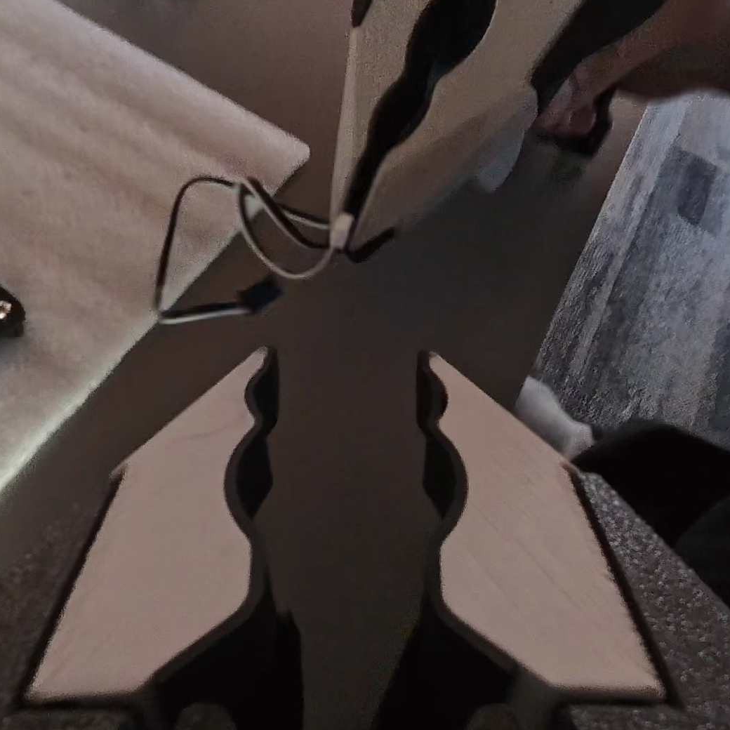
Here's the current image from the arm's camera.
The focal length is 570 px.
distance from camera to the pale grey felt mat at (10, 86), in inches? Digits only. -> 8.7
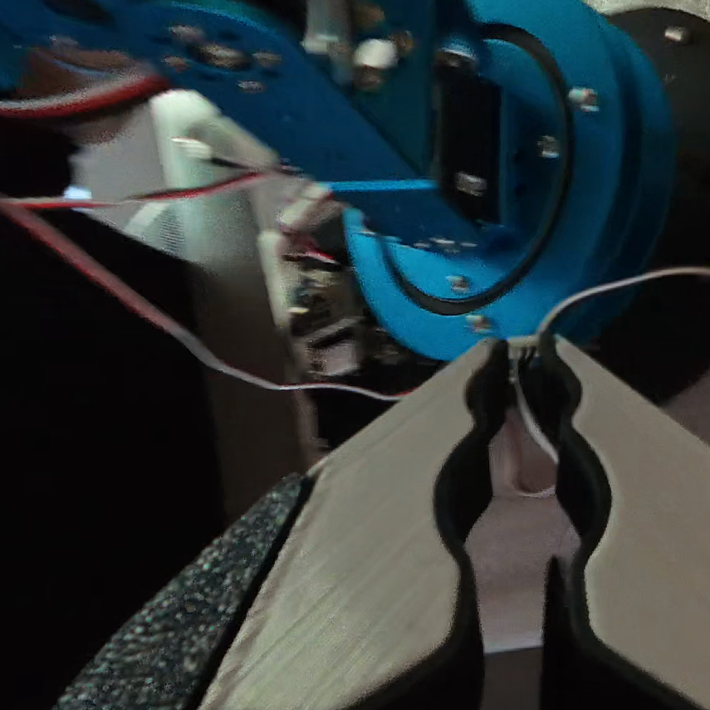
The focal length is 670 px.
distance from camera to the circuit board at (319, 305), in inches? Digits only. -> 13.9
